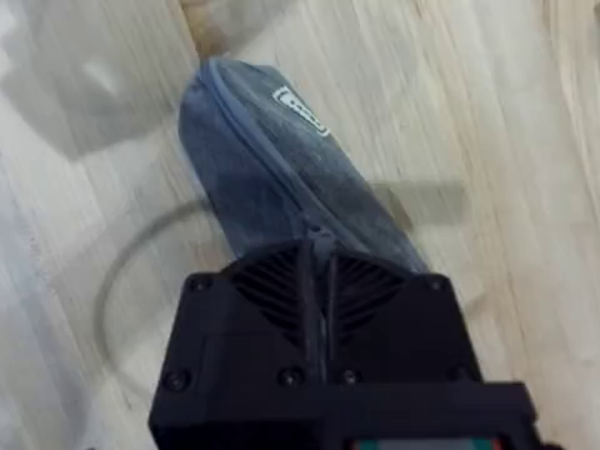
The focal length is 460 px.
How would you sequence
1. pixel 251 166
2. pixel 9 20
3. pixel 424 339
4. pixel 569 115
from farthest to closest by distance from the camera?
pixel 569 115 > pixel 9 20 > pixel 251 166 > pixel 424 339

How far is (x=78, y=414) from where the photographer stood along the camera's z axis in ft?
1.026

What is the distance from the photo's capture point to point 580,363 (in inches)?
12.84

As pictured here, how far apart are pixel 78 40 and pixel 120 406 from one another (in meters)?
0.240

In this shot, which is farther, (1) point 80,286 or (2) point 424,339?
(1) point 80,286

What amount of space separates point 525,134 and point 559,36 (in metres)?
0.069

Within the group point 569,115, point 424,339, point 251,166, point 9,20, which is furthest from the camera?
point 569,115

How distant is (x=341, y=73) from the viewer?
0.298 m

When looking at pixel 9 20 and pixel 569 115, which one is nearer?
pixel 9 20

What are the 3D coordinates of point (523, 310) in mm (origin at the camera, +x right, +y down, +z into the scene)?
(158, 61, 320)

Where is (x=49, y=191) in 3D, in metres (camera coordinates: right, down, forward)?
(-0.160, -0.021, 0.297)

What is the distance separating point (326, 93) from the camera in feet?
0.980

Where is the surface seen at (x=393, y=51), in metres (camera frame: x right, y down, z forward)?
(0.061, -0.114, 0.298)

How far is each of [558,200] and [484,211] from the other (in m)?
0.054

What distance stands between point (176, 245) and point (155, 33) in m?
0.136

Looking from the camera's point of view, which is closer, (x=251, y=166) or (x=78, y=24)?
(x=251, y=166)

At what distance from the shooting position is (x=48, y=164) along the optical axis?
0.969 feet

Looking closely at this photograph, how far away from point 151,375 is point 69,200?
12.7 cm

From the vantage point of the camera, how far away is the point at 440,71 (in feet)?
0.986

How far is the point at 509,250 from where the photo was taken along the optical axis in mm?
315

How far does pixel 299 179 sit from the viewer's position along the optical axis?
213mm

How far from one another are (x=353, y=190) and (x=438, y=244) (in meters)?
0.113

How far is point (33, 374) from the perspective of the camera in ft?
1.012
